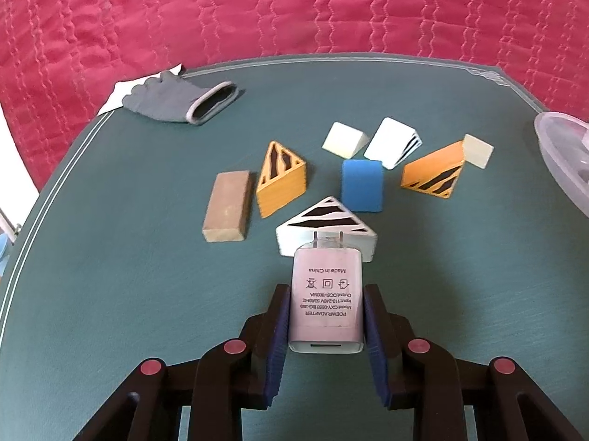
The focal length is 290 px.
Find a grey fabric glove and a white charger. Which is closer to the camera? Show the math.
Grey fabric glove: at (165, 96), depth ≈ 31.4 cm
White charger: at (326, 317), depth ≈ 10.5 cm
Compare the depths: 10.5 < 31.4
Closer: white charger
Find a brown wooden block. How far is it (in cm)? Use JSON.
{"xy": [225, 222], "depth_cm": 18.6}
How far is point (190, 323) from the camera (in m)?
0.151
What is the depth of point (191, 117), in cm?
27.2
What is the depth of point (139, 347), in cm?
13.7
